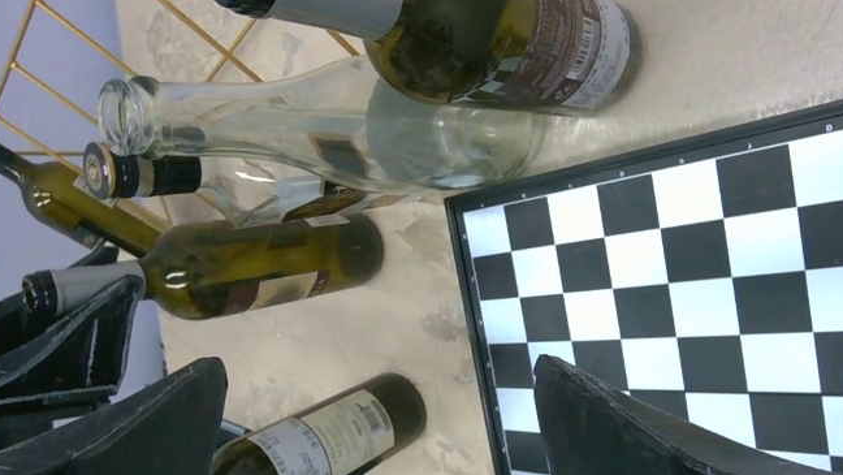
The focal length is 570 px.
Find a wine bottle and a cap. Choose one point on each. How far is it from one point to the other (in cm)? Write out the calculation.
Wine bottle: pixel (327, 121), depth ≈ 28.6 cm
Cap: pixel (120, 176), depth ≈ 28.0 cm
Gap in the image plane ≈ 10.7 cm
Depth gap = 28.6 - 28.0 = 0.6 cm
Straight-line distance = sqrt(gap in the image plane^2 + depth gap^2) = sqrt(10.7^2 + 0.6^2) = 10.7 cm
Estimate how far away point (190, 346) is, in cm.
81.7
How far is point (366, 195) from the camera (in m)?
0.397
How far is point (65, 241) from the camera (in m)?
0.805
